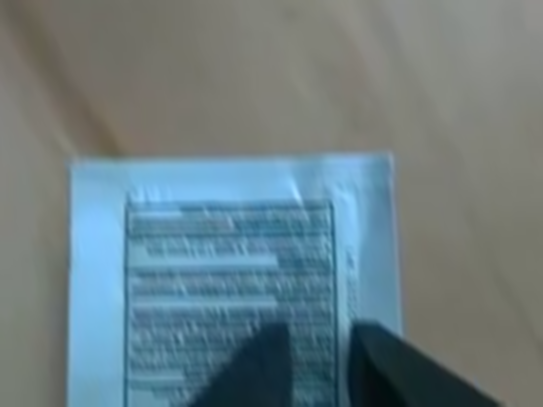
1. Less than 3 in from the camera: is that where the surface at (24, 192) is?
no
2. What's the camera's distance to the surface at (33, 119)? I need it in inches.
about 5.1 in
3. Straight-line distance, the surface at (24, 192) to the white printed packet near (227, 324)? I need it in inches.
about 1.8 in
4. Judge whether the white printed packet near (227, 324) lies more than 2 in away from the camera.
yes
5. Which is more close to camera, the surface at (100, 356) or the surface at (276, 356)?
the surface at (276, 356)
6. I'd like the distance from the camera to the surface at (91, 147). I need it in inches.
about 4.9 in
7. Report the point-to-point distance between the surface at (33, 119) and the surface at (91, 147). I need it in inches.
about 0.5 in
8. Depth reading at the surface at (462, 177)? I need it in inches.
about 4.5 in
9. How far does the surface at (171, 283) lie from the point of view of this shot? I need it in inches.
about 4.5 in
